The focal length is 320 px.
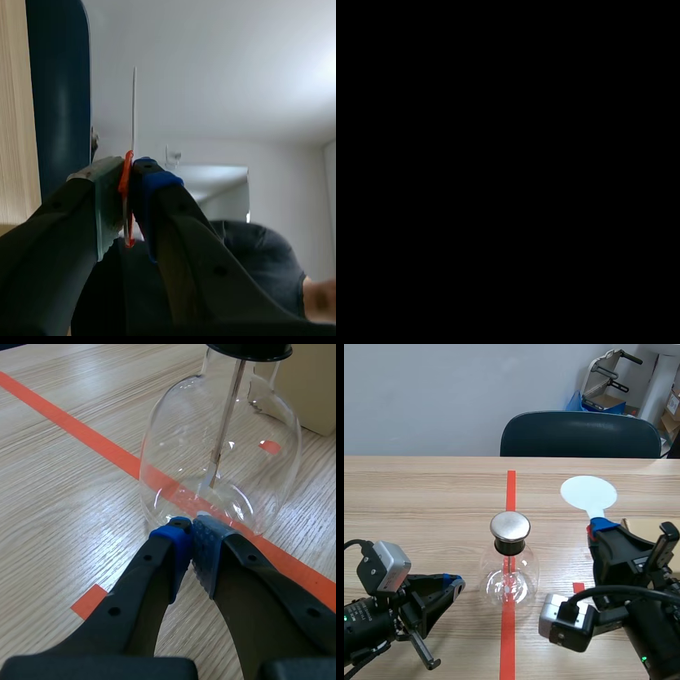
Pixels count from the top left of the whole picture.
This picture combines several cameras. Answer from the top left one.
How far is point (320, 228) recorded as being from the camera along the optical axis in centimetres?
257.1

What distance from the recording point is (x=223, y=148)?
8.914 feet

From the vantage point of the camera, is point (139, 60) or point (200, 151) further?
point (200, 151)

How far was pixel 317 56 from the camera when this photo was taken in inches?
60.16

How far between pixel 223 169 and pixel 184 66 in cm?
127.2

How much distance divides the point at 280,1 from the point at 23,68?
3.603 ft

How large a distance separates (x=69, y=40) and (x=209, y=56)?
1.144m

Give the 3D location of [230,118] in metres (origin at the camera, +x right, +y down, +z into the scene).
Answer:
(0.438, -0.349, 2.260)

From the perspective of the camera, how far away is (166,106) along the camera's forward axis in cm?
210.8

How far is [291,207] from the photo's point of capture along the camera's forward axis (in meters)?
2.611

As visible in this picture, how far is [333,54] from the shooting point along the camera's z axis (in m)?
1.503

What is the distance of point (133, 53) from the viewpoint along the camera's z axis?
60.63 inches

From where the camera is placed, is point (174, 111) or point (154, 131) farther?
point (154, 131)

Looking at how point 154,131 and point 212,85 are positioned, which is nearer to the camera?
point 212,85

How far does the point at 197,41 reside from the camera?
4.752ft

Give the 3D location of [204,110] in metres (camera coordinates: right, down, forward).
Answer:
(0.242, -0.387, 2.151)

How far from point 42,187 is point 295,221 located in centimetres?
240.5
